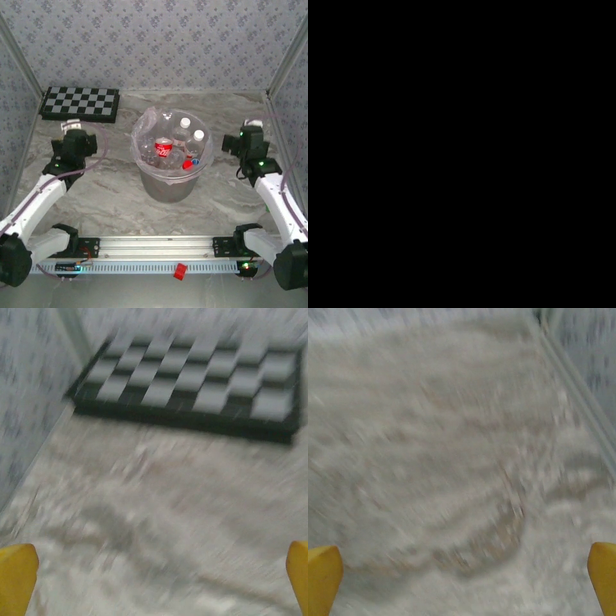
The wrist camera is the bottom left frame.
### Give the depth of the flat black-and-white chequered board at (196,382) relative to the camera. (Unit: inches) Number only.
15.0

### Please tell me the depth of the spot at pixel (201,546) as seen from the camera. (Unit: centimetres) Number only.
28.1

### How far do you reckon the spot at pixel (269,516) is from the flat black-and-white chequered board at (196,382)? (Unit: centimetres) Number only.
21.7

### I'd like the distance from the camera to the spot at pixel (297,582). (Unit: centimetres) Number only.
8.6

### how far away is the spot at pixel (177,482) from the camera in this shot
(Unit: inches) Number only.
13.1

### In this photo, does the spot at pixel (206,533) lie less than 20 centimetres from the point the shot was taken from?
No

